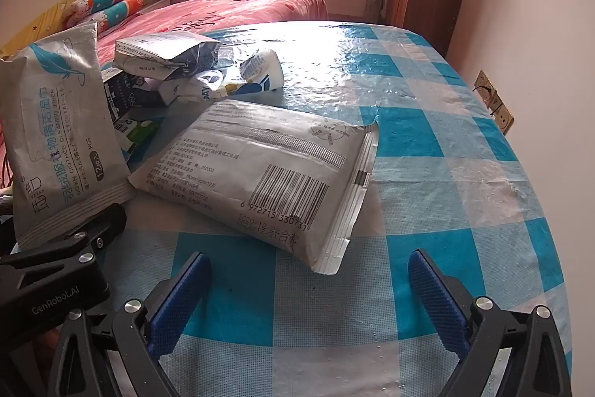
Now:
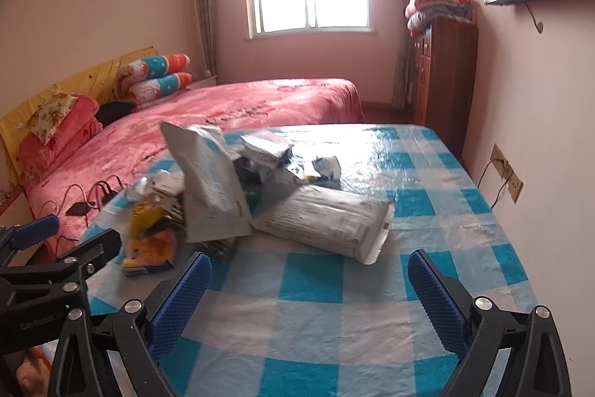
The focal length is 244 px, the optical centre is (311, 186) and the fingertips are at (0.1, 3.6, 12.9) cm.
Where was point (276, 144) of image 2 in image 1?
[176, 41]
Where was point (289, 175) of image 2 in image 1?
[199, 87]
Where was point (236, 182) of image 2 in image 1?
[105, 117]
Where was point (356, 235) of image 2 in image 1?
[295, 207]
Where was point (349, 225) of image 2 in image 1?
[284, 180]
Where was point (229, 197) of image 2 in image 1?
[76, 153]
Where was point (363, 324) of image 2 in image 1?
[313, 387]
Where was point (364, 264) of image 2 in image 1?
[315, 272]
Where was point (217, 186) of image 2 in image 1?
[51, 142]
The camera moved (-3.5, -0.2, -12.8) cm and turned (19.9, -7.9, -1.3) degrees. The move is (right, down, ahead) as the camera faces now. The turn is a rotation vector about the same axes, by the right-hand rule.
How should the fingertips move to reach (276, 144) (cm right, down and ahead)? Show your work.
In image 1: (176, 41)
Lens distortion: too large to triangulate
Depth ≈ 32.4 cm
Right of the camera = (x − centre x) × depth / focal length = (276 − 311) × 32.4 / 244 = -4.6 cm
Down from the camera = (y − centre y) × depth / focal length = (144 − 186) × 32.4 / 244 = -5.6 cm
Offset = (right, down, depth) − fingertips = (-4.6, -5.6, 32.4) − (0.1, 3.6, 12.9) = (-4.7, -9.2, 19.5) cm
Between the fingers? no
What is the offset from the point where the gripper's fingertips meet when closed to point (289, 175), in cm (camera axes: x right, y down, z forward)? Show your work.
In image 1: (199, 87)
Lens distortion: too large to triangulate
Depth ≈ 32.8 cm
Right of the camera = (x − centre x) × depth / focal length = (289 − 311) × 32.8 / 244 = -3.0 cm
Down from the camera = (y − centre y) × depth / focal length = (175 − 186) × 32.8 / 244 = -1.5 cm
Offset = (right, down, depth) − fingertips = (-3.0, -1.5, 32.8) − (0.1, 3.6, 12.9) = (-3.1, -5.1, 19.9) cm
Between the fingers? no
